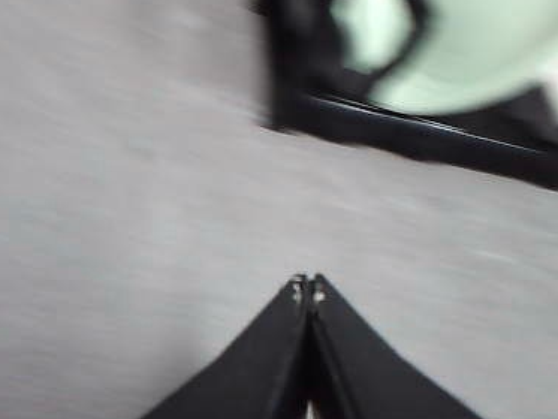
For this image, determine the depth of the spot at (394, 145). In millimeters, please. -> Roughly 347 mm from the viewpoint.
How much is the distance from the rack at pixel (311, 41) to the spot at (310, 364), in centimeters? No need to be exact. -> 20 cm or so.
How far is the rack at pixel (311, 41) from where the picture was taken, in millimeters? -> Estimated at 293 mm.
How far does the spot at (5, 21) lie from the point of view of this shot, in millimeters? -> The spot at (5, 21) sits about 302 mm away.
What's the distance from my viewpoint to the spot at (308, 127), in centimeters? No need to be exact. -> Somewhere near 33 cm.
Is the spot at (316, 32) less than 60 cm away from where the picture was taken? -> yep
